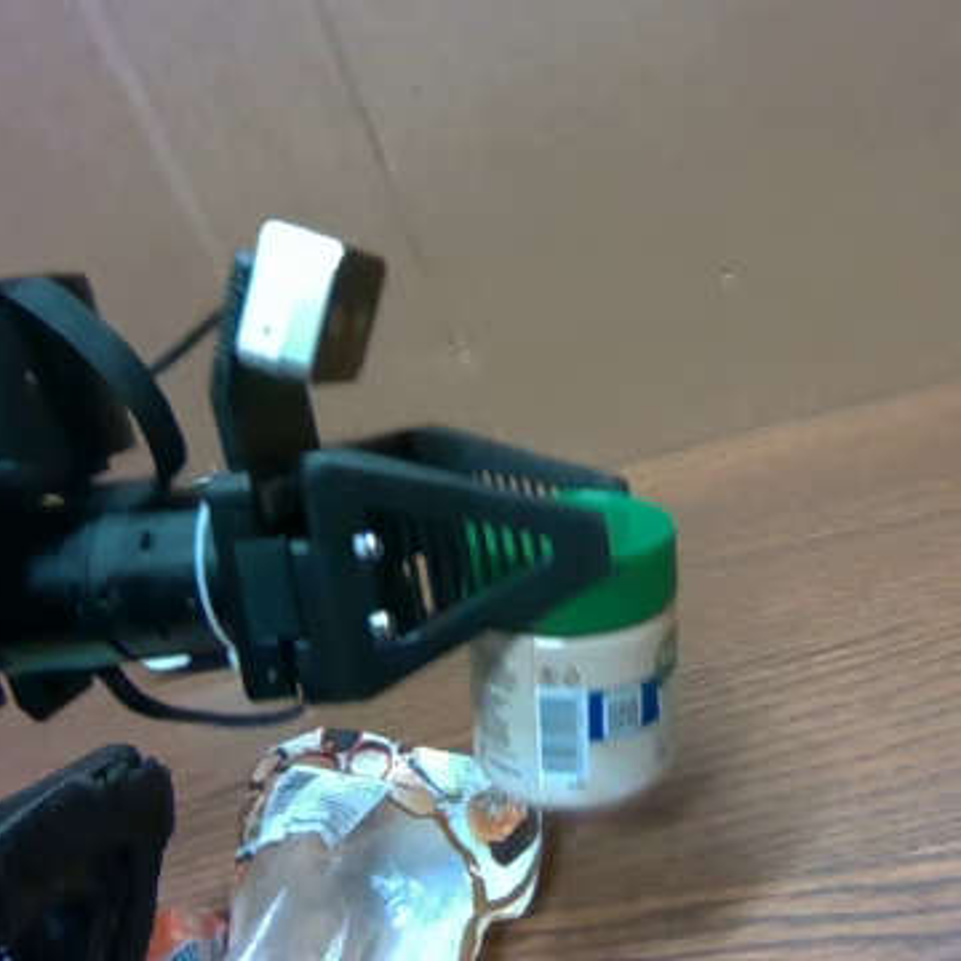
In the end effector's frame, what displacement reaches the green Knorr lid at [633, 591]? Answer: right 5mm, down 58mm, forward 134mm
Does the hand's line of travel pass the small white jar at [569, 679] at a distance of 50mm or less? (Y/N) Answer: N
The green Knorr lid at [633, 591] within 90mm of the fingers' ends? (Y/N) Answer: N
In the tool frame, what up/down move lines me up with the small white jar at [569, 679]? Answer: down 80mm
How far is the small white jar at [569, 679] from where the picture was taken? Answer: 241mm
